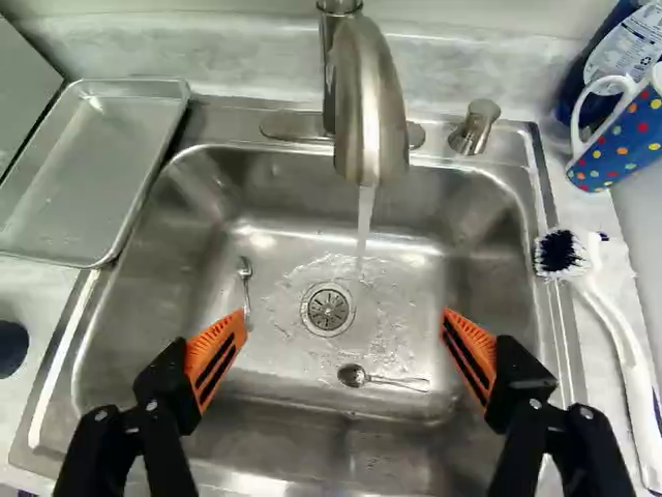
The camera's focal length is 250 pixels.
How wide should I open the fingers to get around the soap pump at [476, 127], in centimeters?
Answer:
The soap pump at [476, 127]: about 4.1 cm.
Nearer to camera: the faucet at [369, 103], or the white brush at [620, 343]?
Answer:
the faucet
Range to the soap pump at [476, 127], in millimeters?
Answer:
Estimated at 339 mm.
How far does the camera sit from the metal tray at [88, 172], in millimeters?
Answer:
I'd estimate 373 mm.
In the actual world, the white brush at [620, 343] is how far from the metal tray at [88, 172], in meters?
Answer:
It comes to 0.752 m.
